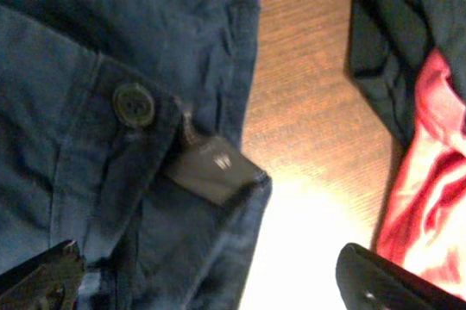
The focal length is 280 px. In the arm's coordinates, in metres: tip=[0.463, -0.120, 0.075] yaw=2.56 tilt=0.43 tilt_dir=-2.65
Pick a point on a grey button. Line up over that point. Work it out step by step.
Grey button: pixel (134, 100)
Spot straight below the gripper: (182, 203)
Error right in the image ≈ -0.028 m
Error up in the image ≈ 0.062 m
Image right, in the arm's axes = (cos(yaw), sin(yaw)) = (cos(2.56), sin(2.56)) = (-0.836, 0.549)
Image up, in the arm's axes = (-sin(yaw), cos(yaw)) = (-0.549, -0.836)
Move = error right * image right + error up * image up = -0.028 * (-0.836, 0.549) + 0.062 * (-0.549, -0.836) = (-0.011, -0.067) m
Target = tip + move = (0.463, -0.120) + (-0.011, -0.067) = (0.452, -0.187) m
Length of the move = sqrt((-0.011)^2 + (-0.067)^2) = 0.068 m
Lined up before moving (within 0.02 m)? 0.068 >= 0.02, so no
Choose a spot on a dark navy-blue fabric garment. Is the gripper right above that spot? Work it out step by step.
Dark navy-blue fabric garment: pixel (51, 179)
Spot straight below the gripper: (182, 203)
Error right in the image ≈ -0.075 m
Error up in the image ≈ 0.017 m
Image right, in the arm's axes = (cos(yaw), sin(yaw)) = (cos(2.56), sin(2.56)) = (-0.836, 0.549)
Image up, in the arm's axes = (-sin(yaw), cos(yaw)) = (-0.549, -0.836)
Move = error right * image right + error up * image up = -0.075 * (-0.836, 0.549) + 0.017 * (-0.549, -0.836) = (0.053, -0.055) m
Target = tip + move = (0.463, -0.120) + (0.053, -0.055) = (0.516, -0.175) m
Length of the move = sqrt(0.053^2 + (-0.055)^2) = 0.076 m
Lined up (within 0.02 m)? 0.076 >= 0.02, so no
